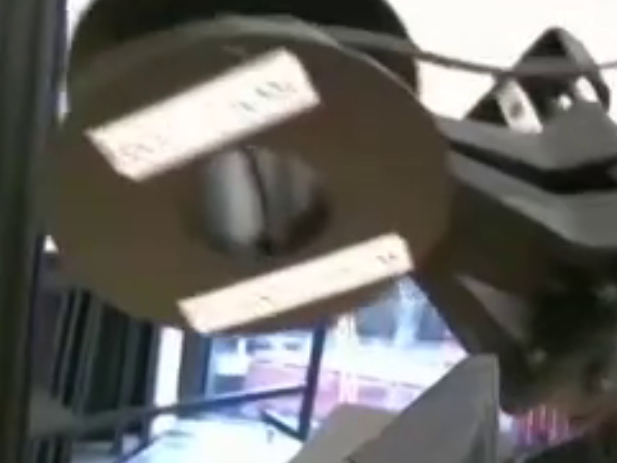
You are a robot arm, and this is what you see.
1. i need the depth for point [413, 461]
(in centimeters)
The depth of point [413, 461] is 7.4 cm.
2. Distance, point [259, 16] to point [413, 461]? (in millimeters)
Point [413, 461] lies at a distance from point [259, 16] of about 89 mm.
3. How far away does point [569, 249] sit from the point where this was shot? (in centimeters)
The distance from the camera to point [569, 249] is 17.2 cm.
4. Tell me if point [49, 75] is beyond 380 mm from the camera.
yes
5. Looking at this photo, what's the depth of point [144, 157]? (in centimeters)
In this image, the depth of point [144, 157] is roughly 14.7 cm.
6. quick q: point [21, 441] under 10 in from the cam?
no
